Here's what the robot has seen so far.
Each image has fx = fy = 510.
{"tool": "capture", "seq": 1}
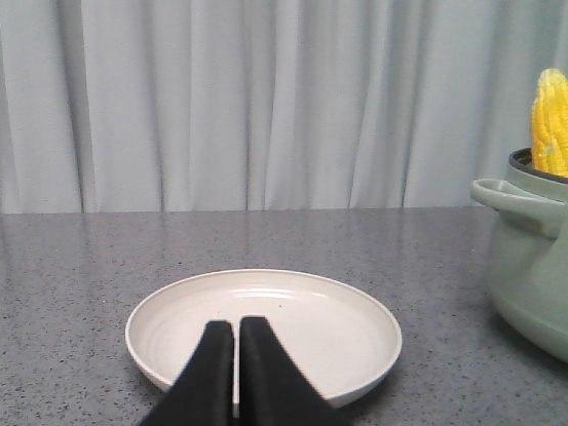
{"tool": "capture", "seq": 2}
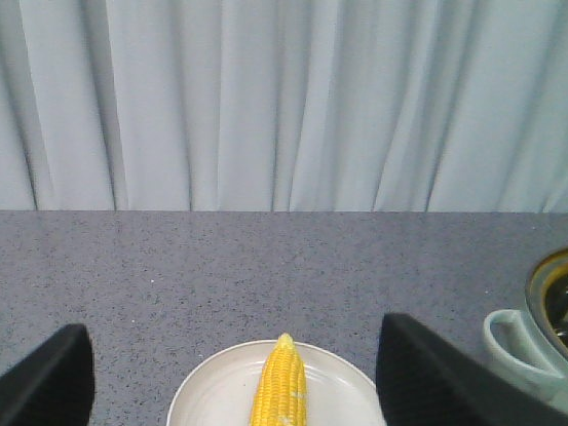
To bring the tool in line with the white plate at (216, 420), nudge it left.
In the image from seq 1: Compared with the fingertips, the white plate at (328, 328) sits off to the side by 7.8cm to the right.
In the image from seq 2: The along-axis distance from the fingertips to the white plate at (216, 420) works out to 26.1cm.
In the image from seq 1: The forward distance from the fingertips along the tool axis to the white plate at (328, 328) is 24.0cm.
